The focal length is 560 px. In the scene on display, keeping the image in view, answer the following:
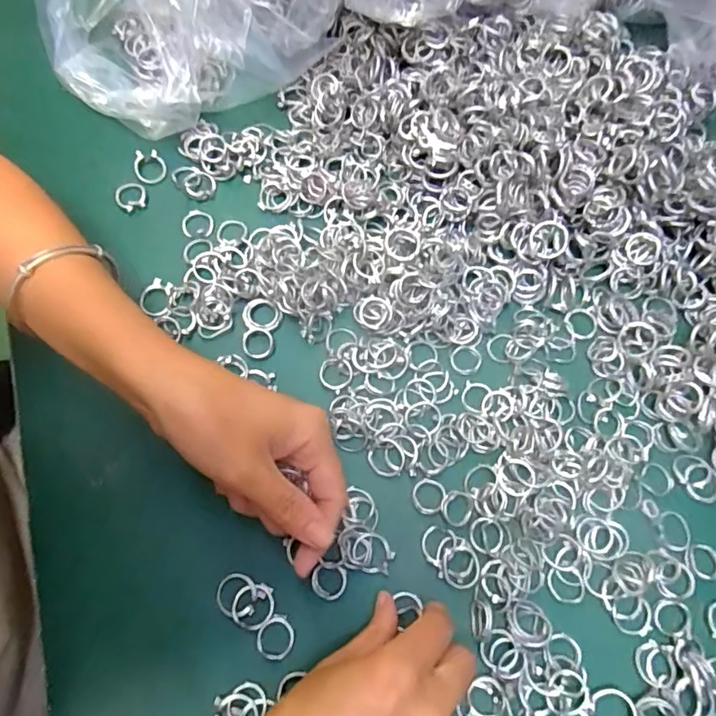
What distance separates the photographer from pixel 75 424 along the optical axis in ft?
1.028

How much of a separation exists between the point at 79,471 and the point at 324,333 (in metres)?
0.165

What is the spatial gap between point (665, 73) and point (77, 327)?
0.425 meters

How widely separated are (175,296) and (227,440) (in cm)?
15.0

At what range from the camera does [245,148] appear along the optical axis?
413 mm

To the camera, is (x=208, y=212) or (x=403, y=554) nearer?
(x=403, y=554)

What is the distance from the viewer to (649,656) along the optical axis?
0.301m

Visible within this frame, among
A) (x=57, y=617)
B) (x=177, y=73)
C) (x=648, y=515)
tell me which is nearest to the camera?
(x=57, y=617)

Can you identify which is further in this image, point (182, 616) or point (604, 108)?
point (604, 108)

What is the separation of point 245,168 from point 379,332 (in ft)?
0.539

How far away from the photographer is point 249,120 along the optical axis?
0.431m

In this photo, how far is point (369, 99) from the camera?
0.414 metres

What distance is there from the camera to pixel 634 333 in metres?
0.371

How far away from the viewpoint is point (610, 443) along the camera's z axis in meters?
0.339

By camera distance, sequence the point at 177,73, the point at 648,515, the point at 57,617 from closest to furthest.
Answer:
the point at 57,617, the point at 648,515, the point at 177,73

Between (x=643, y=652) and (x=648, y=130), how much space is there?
0.334m

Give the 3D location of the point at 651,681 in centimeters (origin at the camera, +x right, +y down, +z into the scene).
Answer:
(15.6, 17.2, 29.6)

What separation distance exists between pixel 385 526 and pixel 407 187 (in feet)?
0.786

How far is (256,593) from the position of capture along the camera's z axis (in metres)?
0.301

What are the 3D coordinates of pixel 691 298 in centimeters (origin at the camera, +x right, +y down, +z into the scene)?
(23.0, -4.1, 38.2)

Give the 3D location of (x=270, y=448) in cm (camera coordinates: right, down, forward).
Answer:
(-4.0, 4.2, 25.5)

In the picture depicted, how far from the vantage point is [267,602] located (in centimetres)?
30.0

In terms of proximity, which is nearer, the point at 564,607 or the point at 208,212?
the point at 564,607
